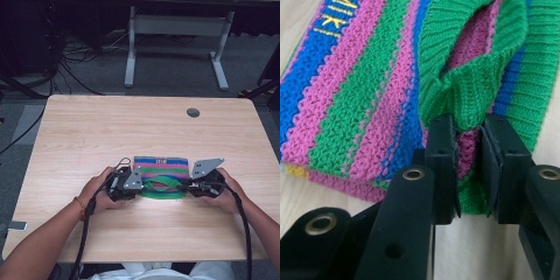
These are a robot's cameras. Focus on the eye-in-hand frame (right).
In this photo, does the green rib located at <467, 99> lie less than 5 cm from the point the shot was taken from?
Nope
